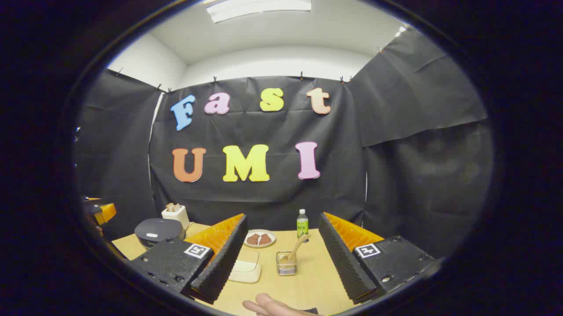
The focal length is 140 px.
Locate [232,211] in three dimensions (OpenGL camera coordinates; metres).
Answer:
(-0.395, -0.446, -0.979)

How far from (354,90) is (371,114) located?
0.389 m

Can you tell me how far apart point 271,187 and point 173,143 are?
923 mm

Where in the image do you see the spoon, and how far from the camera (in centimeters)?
(295, 250), 44.7 centimeters

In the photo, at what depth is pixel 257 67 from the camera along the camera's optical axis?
1.193m

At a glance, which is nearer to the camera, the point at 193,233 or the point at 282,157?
the point at 193,233

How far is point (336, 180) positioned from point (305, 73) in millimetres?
1285

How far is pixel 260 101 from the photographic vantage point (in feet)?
3.611

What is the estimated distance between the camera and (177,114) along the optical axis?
2.953 ft

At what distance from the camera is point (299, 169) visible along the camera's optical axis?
3.439 ft

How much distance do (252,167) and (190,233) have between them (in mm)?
727

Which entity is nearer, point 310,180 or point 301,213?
point 301,213

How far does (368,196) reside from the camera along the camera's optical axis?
3.075 ft

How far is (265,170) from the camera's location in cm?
105.0

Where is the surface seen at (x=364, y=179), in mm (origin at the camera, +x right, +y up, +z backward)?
(658, -168, -992)

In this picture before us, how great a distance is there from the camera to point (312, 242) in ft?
2.162

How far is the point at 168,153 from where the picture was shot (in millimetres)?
868

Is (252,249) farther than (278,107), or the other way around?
(278,107)
